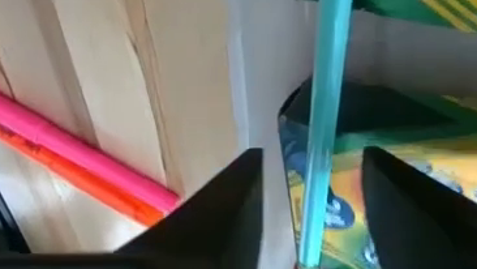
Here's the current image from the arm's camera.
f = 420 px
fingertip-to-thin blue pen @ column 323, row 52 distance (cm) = 3.1
